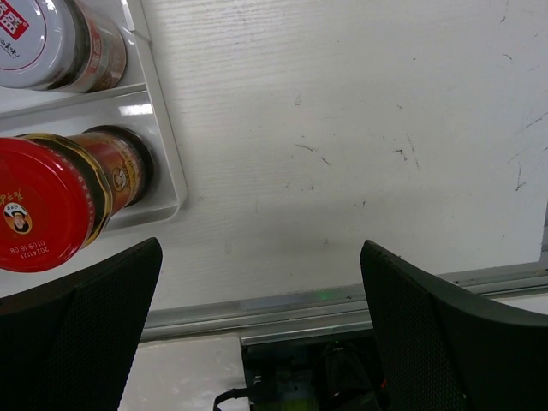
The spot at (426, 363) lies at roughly 85 millimetres from the camera.
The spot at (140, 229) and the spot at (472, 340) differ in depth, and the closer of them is the spot at (472, 340).
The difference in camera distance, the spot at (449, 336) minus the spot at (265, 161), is -220 millimetres.
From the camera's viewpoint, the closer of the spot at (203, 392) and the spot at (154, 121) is the spot at (154, 121).
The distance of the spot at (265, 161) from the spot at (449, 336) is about 236 millimetres.
